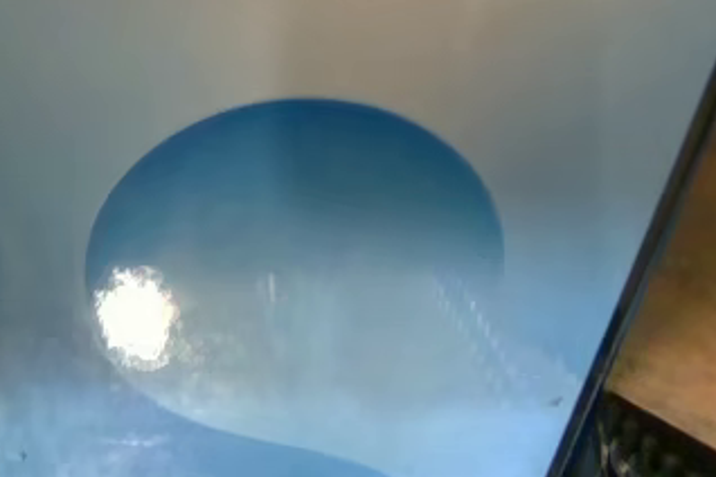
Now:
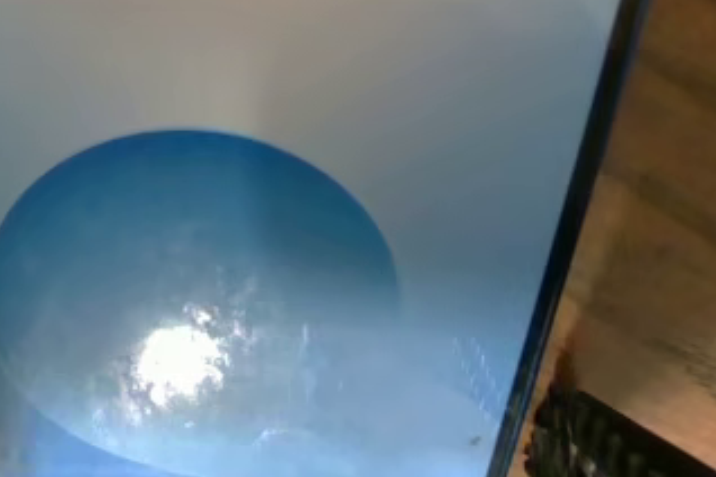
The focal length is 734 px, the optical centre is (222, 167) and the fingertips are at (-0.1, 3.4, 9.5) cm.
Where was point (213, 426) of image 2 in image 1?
[300, 393]
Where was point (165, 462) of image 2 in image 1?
[248, 429]
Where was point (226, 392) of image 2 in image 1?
[317, 359]
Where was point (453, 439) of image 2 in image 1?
[535, 400]
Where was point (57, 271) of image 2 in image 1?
[162, 240]
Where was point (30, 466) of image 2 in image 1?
[114, 436]
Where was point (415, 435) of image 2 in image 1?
[497, 399]
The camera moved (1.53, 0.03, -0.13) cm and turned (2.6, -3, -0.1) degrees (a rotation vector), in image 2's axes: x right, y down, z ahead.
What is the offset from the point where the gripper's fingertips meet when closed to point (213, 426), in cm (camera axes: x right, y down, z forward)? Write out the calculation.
Same point in image 1: (300, 393)
Lens distortion: small
With the camera's turn undone = (300, 393) rotated by (-2.6, 3, 0.1) degrees = (340, 432)
Shift in x = 340 - 213 = 127 px
Pixels from centre = 340 - 222 = 118 px
Depth = (focal length * move right - pixels from centre * move ahead) / shift = (734 * 1.53 - 118 * (-0.13)) / 127 = (1123.02 - (-15.34)) / 127 = 1138.36 / 127 = 9.0 cm
Right of the camera = (x - centre x) * depth / focal length = (213 - 222) * 9.0 / 734 = -0.1 cm
Down from the camera = (y - centre y) * depth / focal length = (426 - 167) * 9.0 / 734 = 3.2 cm
From the fingertips = (right, down, depth) - fingertips = (-0.1, 3.2, 9.0) - (-0.1, 3.4, 9.5) = (0.0, -0.2, -0.5) cm
Would the fingertips close on that exact spot? yes
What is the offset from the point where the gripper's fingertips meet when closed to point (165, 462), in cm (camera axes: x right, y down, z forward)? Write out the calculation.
Same point in image 1: (248, 429)
Lens distortion: small
With the camera's turn undone = (248, 429) rotated by (-2.6, 3, 0.1) degrees = (287, 468)
Shift in x = 287 - 165 = 122 px
Pixels from centre = 287 - 222 = 65 px
Depth = (focal length * move right - pixels from centre * move ahead) / shift = (734 * 1.53 - 65 * (-0.13)) / 122 = (1123.02 - (-8.45)) / 122 = 1131.47 / 122 = 9.3 cm
Right of the camera = (x - centre x) * depth / focal length = (165 - 222) * 9.3 / 734 = -0.7 cm
Down from the camera = (y - centre y) * depth / focal length = (462 - 167) * 9.3 / 734 = 3.7 cm
From the fingertips = (right, down, depth) - fingertips = (-0.7, 3.7, 9.3) - (-0.1, 3.4, 9.5) = (-0.6, 0.3, -0.2) cm
Would the fingertips close on that exact spot? yes
